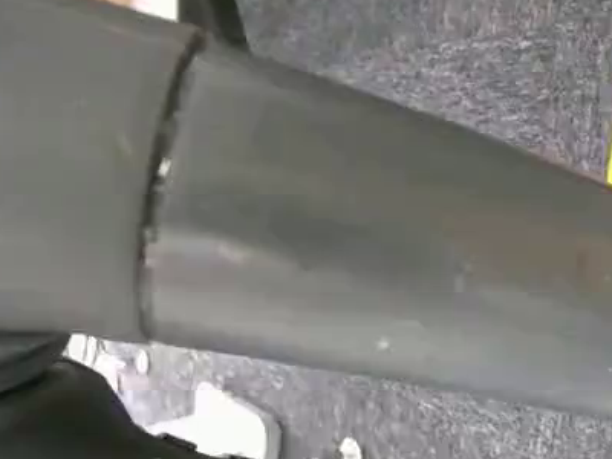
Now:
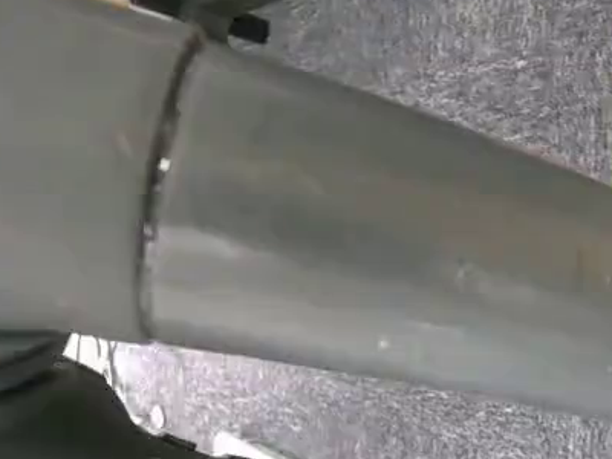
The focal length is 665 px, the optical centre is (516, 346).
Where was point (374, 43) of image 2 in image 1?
[381, 7]
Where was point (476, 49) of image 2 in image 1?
[482, 25]
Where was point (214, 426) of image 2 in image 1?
[198, 375]
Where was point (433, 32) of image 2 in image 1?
[441, 3]
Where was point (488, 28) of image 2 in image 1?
[496, 4]
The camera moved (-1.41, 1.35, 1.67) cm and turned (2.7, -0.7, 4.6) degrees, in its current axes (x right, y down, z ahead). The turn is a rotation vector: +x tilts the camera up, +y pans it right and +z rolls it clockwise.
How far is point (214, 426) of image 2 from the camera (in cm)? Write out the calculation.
In image 1: (198, 375)
Lens distortion: small
Corrected for the turn = (198, 375) rotated by (-2.7, 0.7, -4.6) degrees = (211, 431)
Shift in y = 431 - 426 = 5 px, too small to triangulate
Depth ~ 133.4 cm
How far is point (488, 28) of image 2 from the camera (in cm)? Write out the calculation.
In image 1: (496, 4)
Lens distortion: small
Corrected for the turn = (496, 4) rotated by (-2.7, 0.7, -4.6) degrees = (479, 45)
Shift in y = 45 - 28 = 17 px
Pixels from centre = 45 - 346 = -301 px
Depth = (focal length * move down - pixels from centre * move ahead) / shift = (665 * 1.35 - (-301) * 1.67) / 17 = (897.75 - (-502.67)) / 17 = 1400.42 / 17 = 82.4 cm
